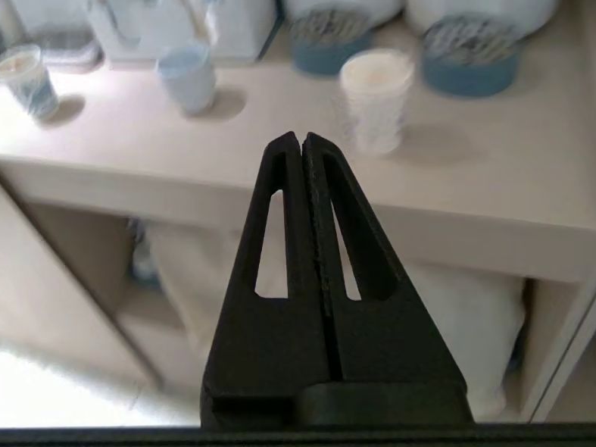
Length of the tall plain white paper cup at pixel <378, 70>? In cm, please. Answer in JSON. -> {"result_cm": 11.8}
